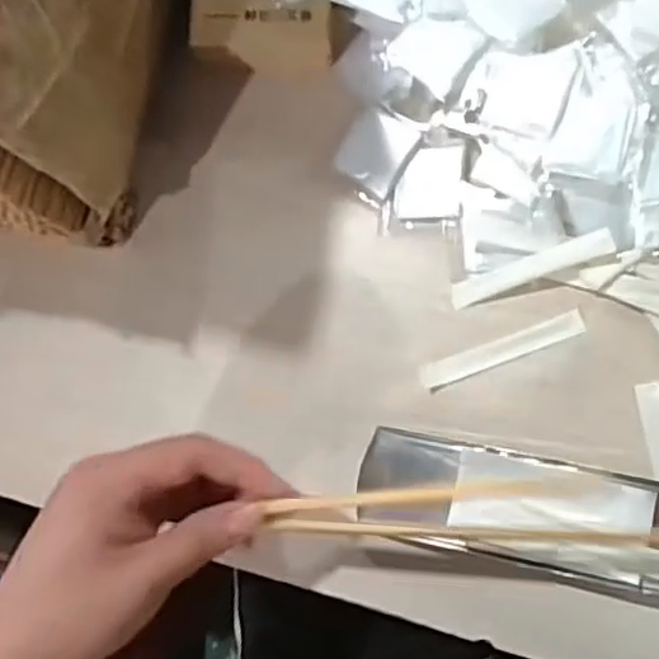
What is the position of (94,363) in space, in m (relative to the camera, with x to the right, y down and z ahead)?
(-0.126, 0.020, 0.466)

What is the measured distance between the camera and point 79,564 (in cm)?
33.3

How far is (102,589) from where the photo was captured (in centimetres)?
33.2

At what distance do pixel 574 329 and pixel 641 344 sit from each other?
0.119ft

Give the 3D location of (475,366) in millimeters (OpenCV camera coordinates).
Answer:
(80, 20, 392)

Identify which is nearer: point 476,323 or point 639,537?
point 639,537

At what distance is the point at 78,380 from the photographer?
47.3cm

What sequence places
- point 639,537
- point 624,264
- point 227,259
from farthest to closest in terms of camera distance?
point 227,259, point 624,264, point 639,537

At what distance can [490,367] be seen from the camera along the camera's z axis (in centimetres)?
38.9

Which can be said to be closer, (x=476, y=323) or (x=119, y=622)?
(x=119, y=622)

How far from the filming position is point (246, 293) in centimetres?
44.4

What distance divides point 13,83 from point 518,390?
0.26 metres

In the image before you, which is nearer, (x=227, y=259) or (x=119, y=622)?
(x=119, y=622)

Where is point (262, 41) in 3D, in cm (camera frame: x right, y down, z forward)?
(-3.1, -15.6, 42.7)

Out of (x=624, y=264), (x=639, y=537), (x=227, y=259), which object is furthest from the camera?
(x=227, y=259)

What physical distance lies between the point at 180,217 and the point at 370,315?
12.8 centimetres

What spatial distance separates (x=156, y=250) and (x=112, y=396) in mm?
86

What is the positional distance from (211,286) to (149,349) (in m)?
0.05

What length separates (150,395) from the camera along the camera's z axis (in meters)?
0.44

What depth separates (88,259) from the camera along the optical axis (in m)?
0.47

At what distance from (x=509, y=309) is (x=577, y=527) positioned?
11.9 centimetres

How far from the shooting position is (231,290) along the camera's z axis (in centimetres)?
44.7

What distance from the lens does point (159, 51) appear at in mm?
438
